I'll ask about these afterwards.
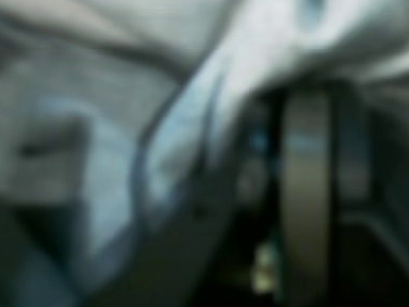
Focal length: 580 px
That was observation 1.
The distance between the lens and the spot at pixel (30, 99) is 13.1 cm.
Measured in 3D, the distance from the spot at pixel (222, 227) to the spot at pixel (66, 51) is 6.6 cm.
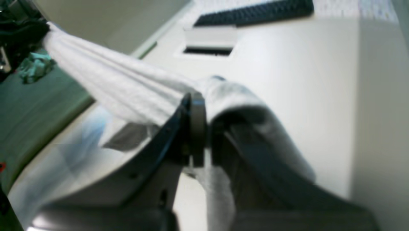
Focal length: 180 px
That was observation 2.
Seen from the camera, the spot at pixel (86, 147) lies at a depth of 48.5 cm.
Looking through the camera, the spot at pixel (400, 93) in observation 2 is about 30.1 cm away.
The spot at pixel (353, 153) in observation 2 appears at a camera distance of 28.1 cm.
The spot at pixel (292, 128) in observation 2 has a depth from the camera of 33.2 cm.
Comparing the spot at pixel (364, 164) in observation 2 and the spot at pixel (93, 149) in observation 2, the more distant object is the spot at pixel (93, 149) in observation 2.
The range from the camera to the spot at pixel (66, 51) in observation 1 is 13.2 cm.
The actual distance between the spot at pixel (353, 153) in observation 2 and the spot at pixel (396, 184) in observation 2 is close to 6.1 cm.
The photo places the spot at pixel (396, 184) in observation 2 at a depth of 24.4 cm.
